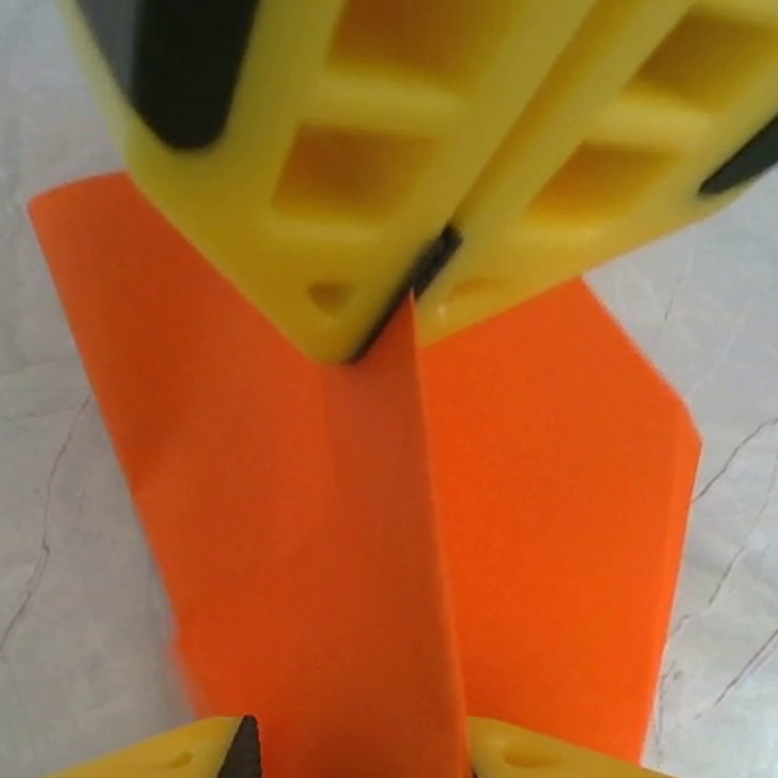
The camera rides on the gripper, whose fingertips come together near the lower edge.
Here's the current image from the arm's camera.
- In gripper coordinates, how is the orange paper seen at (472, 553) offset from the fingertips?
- Right 21 mm, then up 5 mm, then forward 38 mm.
